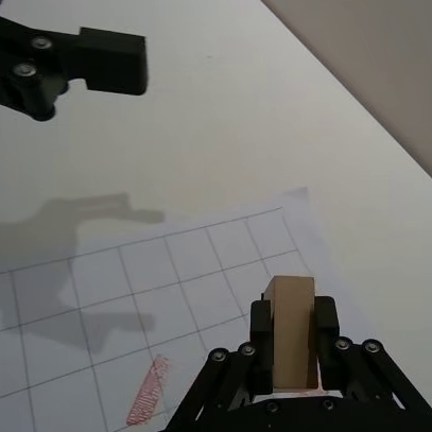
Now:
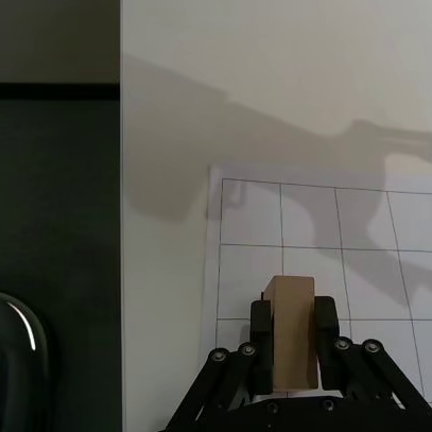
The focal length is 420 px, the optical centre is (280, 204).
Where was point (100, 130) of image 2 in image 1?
out of view
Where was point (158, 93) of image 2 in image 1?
out of view
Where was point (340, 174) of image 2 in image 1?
[24, 252]
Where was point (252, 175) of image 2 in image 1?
out of view
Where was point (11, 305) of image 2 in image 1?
out of view
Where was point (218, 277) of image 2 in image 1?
out of view
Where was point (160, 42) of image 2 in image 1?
out of view
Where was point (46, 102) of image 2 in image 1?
out of view
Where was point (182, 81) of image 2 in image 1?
out of view
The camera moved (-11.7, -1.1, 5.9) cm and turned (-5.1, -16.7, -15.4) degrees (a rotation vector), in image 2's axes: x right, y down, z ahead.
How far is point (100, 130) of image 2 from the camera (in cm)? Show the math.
Match in image 1: out of view, so can't triangulate
Depth ≈ 101.3 cm
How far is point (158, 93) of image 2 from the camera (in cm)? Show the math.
Match in image 1: out of view, so can't triangulate
Depth ≈ 26.0 cm
